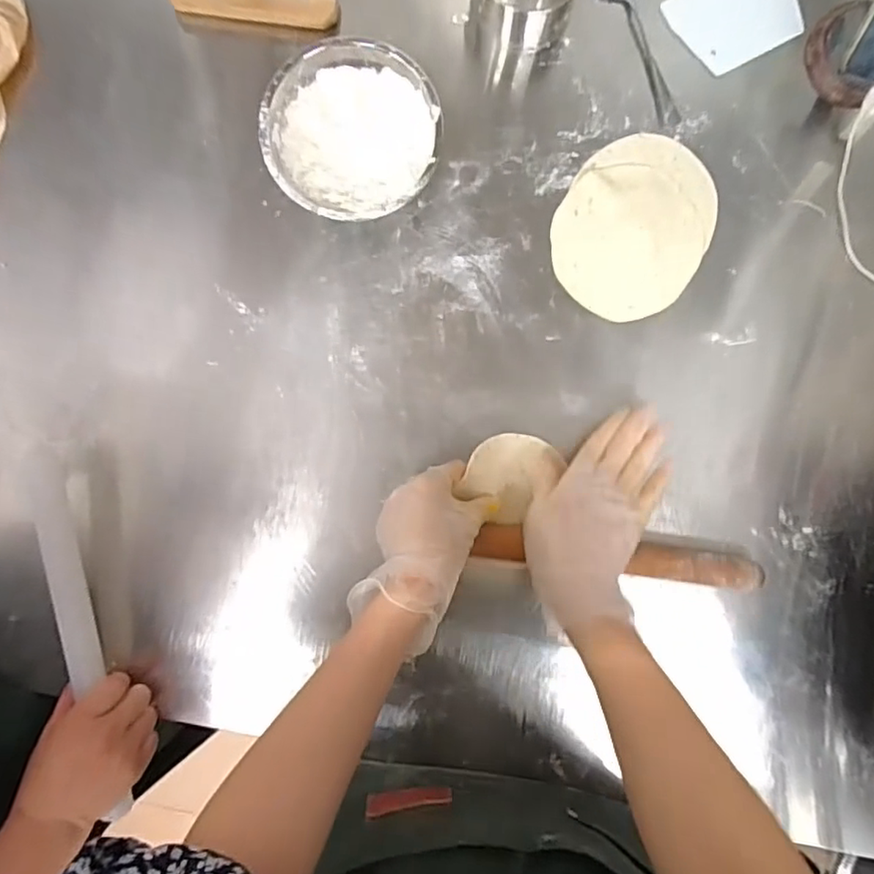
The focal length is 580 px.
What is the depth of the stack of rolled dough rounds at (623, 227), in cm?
52.5
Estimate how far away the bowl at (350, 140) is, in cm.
50.2
